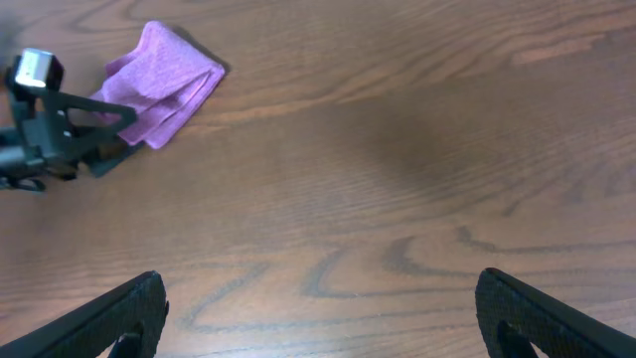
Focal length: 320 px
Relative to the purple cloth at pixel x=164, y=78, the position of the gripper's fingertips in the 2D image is lower.
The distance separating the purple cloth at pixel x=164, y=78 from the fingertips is 40.2 centimetres.
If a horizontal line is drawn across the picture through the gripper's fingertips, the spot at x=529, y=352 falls below it.
